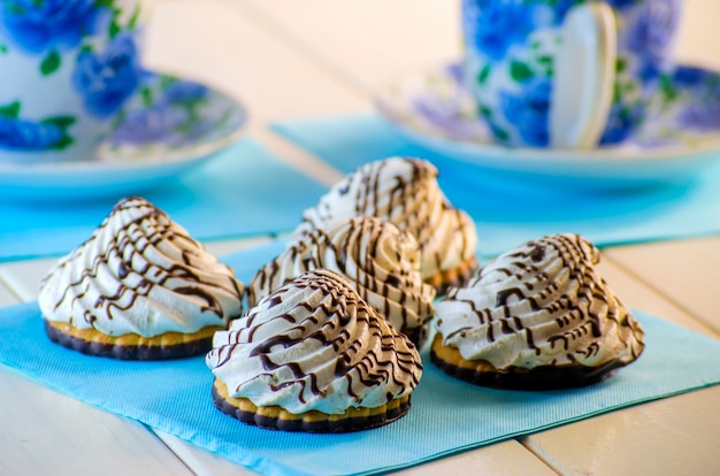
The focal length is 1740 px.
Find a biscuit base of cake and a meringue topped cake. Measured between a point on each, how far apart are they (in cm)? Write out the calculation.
Biscuit base of cake: at (307, 417), depth ≈ 50.7 cm
Meringue topped cake: at (537, 321), depth ≈ 54.2 cm
Offset across the image ≈ 7.5 cm
Depth offset = 54.2 - 50.7 = 3.5 cm
Straight-line distance = √(offset across the image² + depth offset²) = √(7.5² + 3.5²) = 8.3 cm
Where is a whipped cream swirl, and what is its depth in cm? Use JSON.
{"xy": [314, 350], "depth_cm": 51.3}
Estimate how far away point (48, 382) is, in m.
0.529
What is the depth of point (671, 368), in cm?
56.0
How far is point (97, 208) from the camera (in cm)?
68.4
